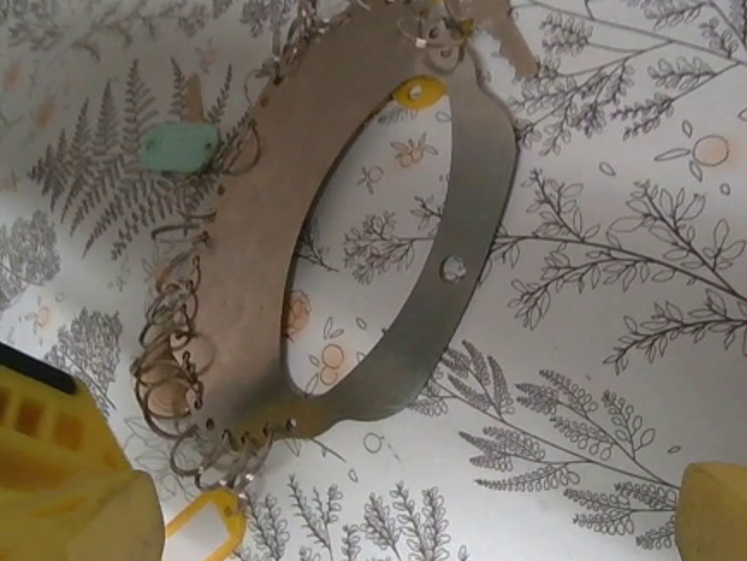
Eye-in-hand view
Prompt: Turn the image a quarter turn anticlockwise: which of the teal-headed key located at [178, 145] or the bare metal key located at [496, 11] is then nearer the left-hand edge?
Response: the bare metal key

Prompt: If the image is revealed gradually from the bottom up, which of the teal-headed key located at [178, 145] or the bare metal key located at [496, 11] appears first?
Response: the teal-headed key

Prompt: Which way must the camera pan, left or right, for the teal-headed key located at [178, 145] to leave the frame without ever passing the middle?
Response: right

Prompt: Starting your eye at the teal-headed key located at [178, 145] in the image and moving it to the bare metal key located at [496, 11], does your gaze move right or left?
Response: right

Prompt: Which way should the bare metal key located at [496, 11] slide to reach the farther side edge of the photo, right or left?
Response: left

